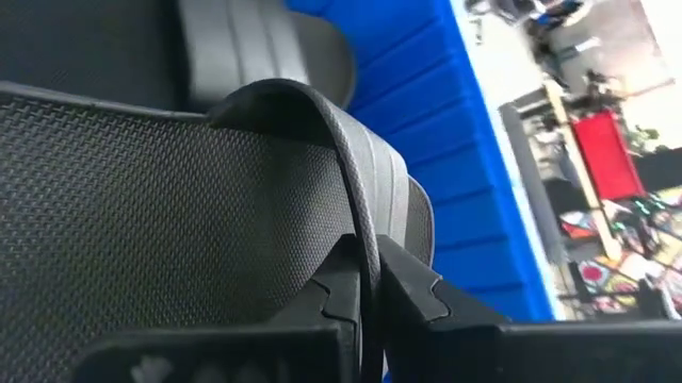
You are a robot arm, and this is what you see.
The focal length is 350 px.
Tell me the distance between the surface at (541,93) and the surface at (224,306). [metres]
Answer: 2.817 metres
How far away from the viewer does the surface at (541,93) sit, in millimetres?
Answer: 2411 millimetres
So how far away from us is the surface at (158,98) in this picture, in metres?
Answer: 0.167 metres
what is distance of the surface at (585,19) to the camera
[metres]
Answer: 4.181 metres
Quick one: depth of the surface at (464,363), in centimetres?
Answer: 4.7 centimetres
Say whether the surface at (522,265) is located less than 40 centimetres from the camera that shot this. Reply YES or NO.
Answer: YES
